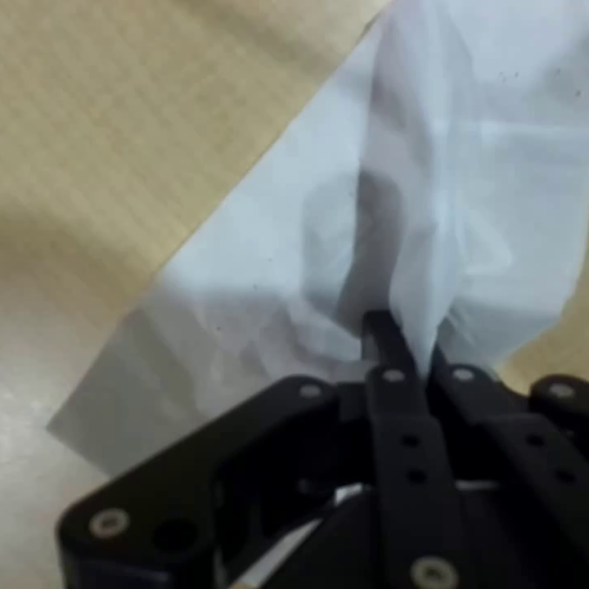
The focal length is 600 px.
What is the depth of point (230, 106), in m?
0.16
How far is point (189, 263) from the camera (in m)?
0.16
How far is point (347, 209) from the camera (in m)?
0.16
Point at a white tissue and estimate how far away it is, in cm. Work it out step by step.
Position in the image: (406, 207)
Endpoints: (268, 151), (507, 355)
Size in the image = sqrt((507 - 268)^2 + (355 - 151)^2) = 314 px
Physical size ≈ 8.7 cm
Distance = focal length * physical size / size in the image = 600 * 8.7 / 314 = 16.6 cm
